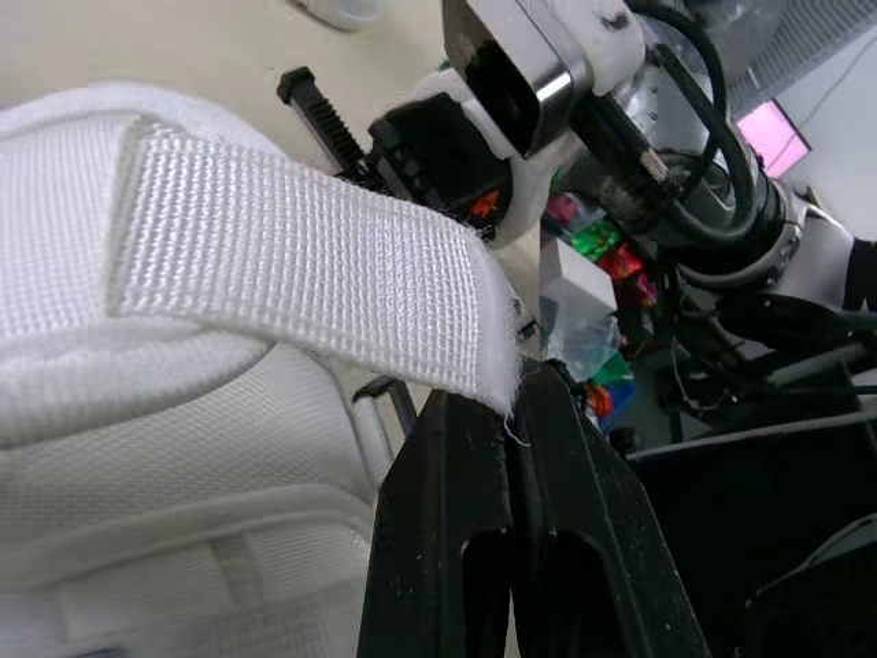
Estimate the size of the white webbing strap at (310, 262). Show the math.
Real size ≈ 5.2 cm
Edges: (116, 213), (511, 313)
Size in the image = √((511 - 116)² + (313 - 213)²) = 407 px
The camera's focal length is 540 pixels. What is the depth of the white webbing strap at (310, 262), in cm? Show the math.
Distance from the camera = focal length · real size / size in the image = 540 · 5.2 / 407 = 6.9 cm
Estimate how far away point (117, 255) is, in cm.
6.1
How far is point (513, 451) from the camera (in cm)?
6.9
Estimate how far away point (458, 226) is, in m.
0.081
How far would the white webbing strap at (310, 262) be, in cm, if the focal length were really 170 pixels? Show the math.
Distance from the camera = focal length · real size / size in the image = 170 · 5.2 / 407 = 2.2 cm
